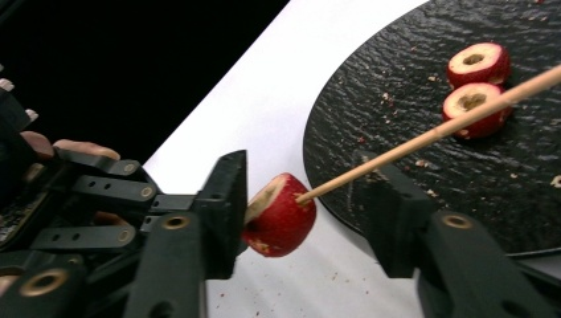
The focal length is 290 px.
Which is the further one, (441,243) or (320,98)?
(320,98)

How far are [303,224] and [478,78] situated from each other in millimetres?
138

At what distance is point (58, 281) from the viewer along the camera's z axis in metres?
0.053

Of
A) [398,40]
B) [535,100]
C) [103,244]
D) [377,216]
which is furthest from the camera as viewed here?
[398,40]

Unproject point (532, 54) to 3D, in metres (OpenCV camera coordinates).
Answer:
(0.144, -0.059, 0.163)

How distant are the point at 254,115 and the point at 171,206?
235 millimetres

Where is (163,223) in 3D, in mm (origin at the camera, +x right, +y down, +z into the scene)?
(-27, 15, 68)

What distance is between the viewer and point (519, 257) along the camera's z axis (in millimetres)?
107

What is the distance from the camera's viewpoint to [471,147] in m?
0.154

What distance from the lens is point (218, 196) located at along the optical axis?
74mm

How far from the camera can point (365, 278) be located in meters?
0.159

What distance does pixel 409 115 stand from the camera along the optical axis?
19.4 centimetres

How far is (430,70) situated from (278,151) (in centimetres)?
14.5

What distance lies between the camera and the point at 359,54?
0.249 metres

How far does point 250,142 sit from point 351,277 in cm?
20.0

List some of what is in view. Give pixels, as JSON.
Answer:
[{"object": "thin wooden skewer", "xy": [424, 139]}]

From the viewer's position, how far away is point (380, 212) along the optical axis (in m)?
0.084

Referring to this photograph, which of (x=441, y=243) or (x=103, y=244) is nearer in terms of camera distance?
(x=441, y=243)
